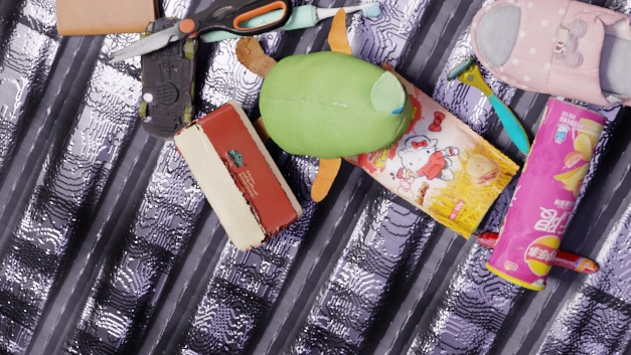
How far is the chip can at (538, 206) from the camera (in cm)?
105.1
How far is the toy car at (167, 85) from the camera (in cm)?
114.2
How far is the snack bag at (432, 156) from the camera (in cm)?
109.4
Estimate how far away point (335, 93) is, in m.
1.030
